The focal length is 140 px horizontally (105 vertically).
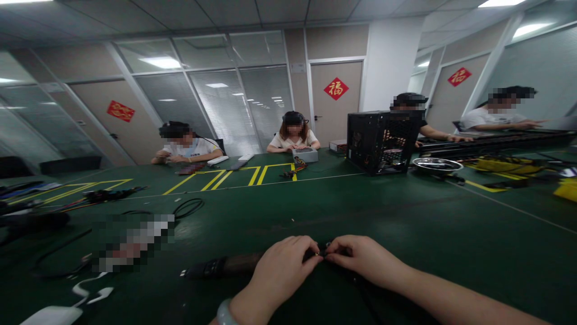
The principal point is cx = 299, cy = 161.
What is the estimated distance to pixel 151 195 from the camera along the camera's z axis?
662 millimetres

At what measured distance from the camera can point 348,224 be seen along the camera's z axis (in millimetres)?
389

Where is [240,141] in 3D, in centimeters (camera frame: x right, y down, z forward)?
(-177.5, -82.0, 422.3)

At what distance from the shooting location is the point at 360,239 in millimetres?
266

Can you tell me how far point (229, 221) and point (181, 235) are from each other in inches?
5.22

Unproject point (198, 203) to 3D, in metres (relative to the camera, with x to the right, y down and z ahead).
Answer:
(-0.388, 0.218, 0.539)

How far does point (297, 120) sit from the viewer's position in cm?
118.6

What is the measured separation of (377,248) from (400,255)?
0.162 meters

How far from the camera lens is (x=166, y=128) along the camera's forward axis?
3.687 ft

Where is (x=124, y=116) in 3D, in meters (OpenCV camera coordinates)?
(-3.416, -1.182, 2.724)

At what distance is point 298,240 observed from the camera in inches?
10.69

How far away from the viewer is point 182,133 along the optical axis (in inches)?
47.37

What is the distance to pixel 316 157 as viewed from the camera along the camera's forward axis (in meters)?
0.881

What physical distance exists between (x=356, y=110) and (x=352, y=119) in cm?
247.4

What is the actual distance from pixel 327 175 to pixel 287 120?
2.526 ft

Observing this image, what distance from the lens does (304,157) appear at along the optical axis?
0.846 metres

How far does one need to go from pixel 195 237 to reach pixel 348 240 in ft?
1.319

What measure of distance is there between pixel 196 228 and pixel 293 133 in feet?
3.523
